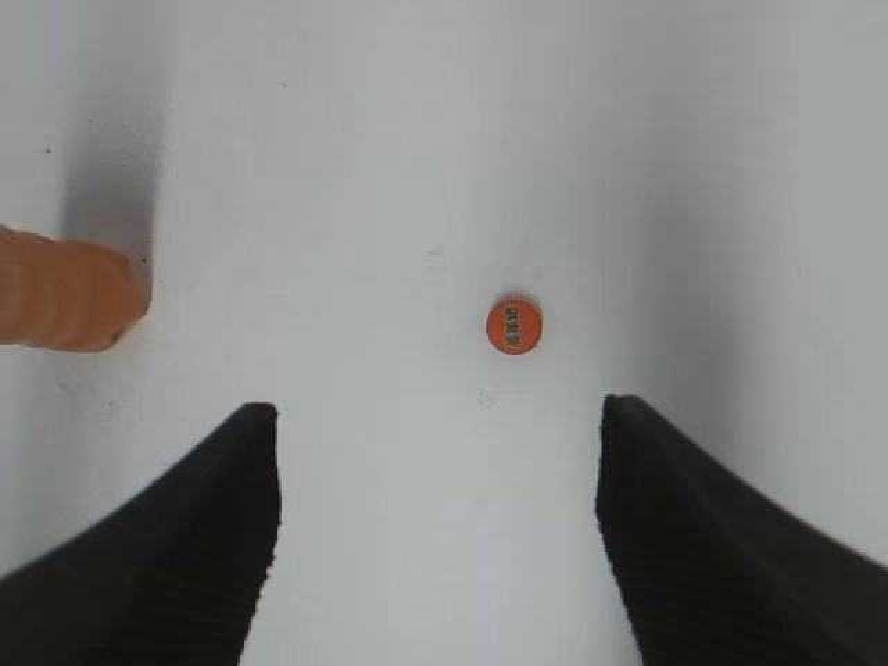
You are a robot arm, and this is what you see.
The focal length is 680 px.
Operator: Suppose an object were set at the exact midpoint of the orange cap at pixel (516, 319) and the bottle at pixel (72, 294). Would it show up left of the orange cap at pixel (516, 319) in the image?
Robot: yes
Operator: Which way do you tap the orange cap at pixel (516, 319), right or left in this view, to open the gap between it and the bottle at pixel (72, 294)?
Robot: right
